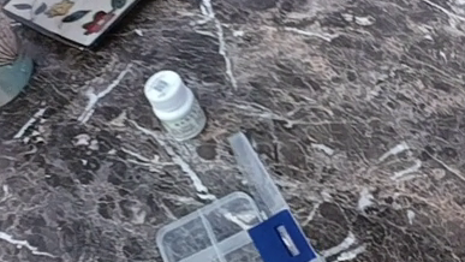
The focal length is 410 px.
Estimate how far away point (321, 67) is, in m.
0.318
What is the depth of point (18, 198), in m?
0.289
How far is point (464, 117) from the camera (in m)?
0.274
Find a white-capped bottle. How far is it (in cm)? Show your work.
Pixel: (173, 101)
Edges: (157, 116), (192, 93)
Size in pixels = √((192 − 157)² + (116 − 93)²) = 42 px
Actual size ≈ 2.8 cm
Distance from the camera = focal length × actual size / size in pixels = 410 × 2.8 / 42 = 27.3 cm
